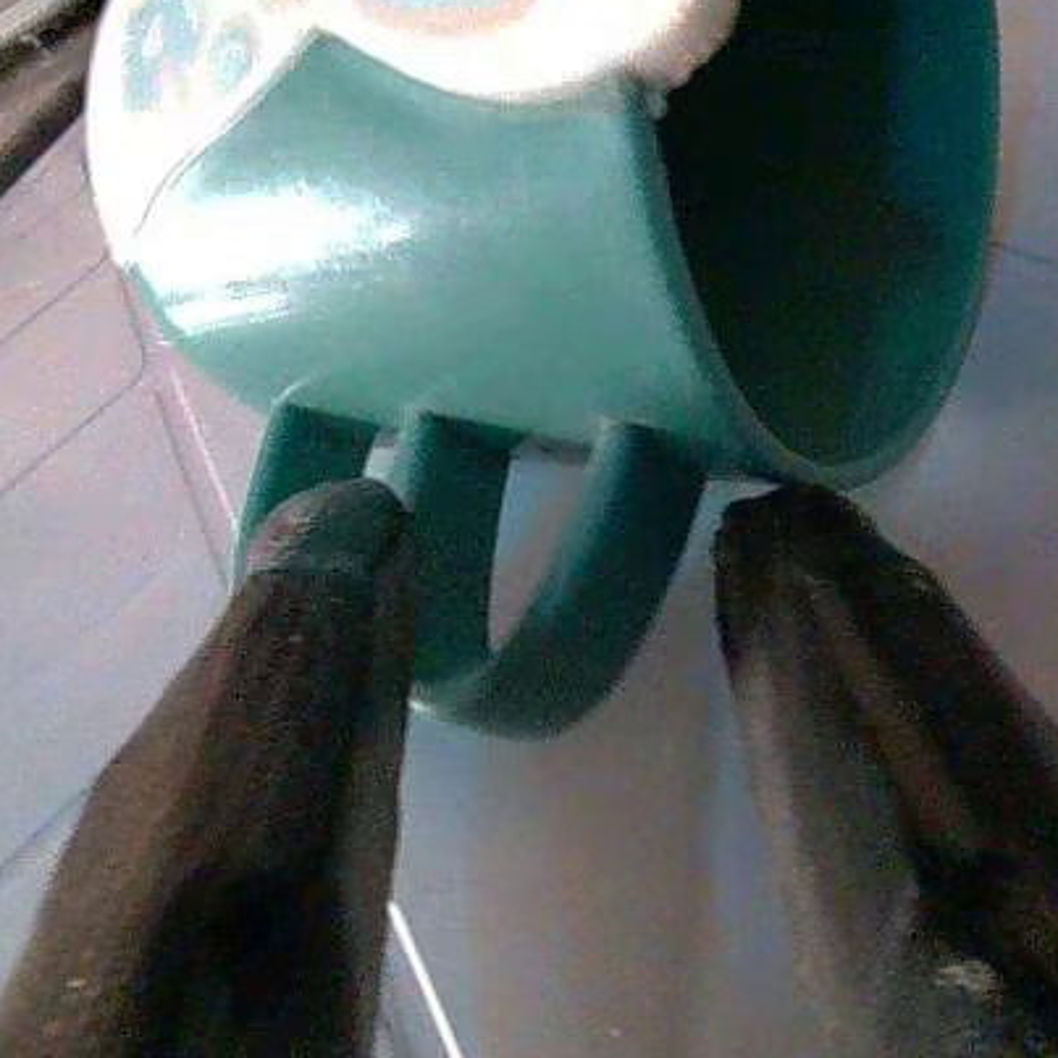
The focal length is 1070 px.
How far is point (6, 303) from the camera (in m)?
0.36
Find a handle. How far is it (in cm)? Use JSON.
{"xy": [531, 686], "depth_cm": 10.0}
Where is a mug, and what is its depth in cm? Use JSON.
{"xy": [439, 240], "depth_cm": 9.9}
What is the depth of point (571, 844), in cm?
10.0
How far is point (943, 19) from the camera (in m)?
0.14
